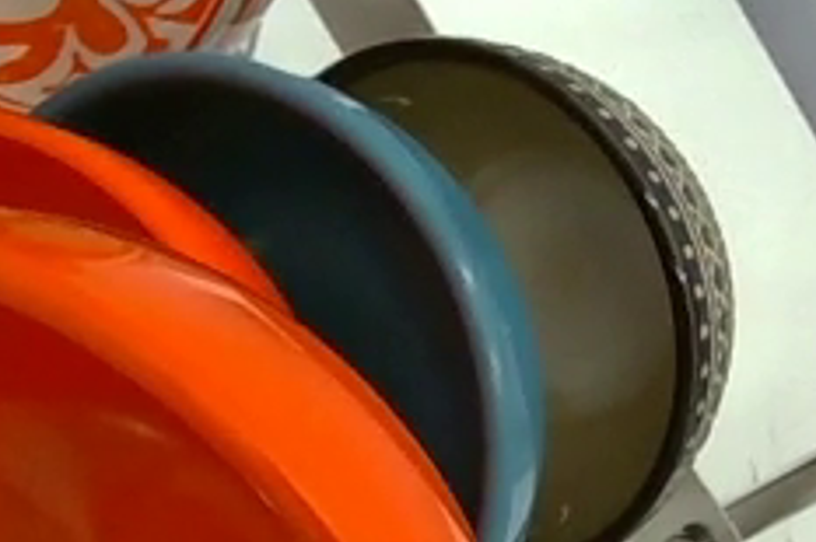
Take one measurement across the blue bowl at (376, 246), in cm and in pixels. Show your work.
Real size ≈ 8.7 cm
Opposite edges: (155, 56), (542, 446)
Apparent size = √((542 - 155)² + (446 - 56)²) = 549 px
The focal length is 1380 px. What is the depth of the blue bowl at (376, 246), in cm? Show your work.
Depth = focal length · real size / apparent size = 1380 · 8.7 / 549 = 21.9 cm
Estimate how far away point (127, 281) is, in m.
0.12
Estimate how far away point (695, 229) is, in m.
0.25
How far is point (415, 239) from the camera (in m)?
0.21
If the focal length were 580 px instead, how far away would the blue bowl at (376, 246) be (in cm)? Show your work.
Depth = focal length · real size / apparent size = 580 · 8.7 / 549 = 9.2 cm
